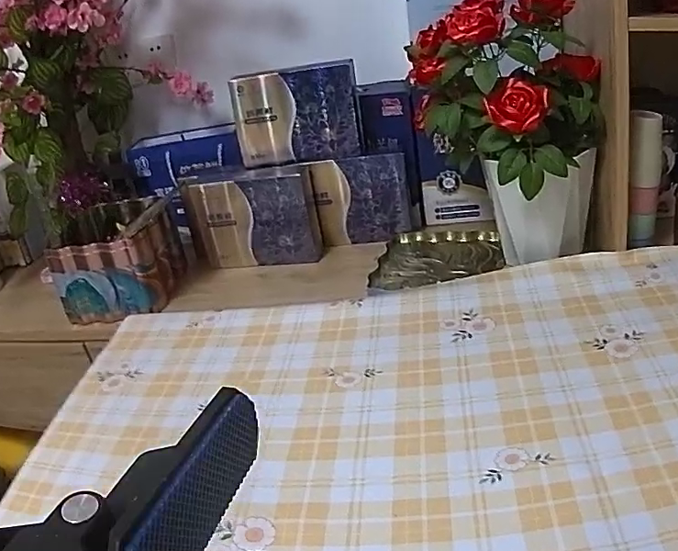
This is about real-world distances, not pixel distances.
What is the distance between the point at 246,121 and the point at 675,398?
0.771 metres

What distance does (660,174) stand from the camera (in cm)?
71.8

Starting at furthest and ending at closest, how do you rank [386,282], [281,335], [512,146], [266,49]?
[266,49]
[386,282]
[281,335]
[512,146]

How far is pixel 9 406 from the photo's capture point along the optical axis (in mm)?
1053

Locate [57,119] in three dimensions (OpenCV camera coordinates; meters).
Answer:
(-0.580, -0.285, 1.002)

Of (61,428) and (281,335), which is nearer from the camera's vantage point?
(61,428)

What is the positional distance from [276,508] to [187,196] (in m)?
0.657

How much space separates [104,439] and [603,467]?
526 millimetres

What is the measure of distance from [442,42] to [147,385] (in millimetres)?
584

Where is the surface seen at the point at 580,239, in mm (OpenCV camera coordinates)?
(357, -52, 784)

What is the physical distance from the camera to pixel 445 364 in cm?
62.3

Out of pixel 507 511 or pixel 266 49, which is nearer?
pixel 507 511

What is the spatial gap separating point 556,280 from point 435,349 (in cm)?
21.4

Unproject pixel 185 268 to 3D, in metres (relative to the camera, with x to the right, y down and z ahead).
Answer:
(-0.294, -0.009, 1.050)

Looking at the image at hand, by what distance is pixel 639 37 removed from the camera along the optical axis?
34.28 inches

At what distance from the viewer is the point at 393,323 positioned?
722 mm

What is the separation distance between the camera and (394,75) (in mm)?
1022

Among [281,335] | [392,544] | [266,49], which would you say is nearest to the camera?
[392,544]

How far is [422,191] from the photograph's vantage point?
1016mm

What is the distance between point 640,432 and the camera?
458mm

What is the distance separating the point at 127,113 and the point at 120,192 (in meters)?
0.190

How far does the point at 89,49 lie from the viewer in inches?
37.79

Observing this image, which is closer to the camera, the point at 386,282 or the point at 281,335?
the point at 281,335
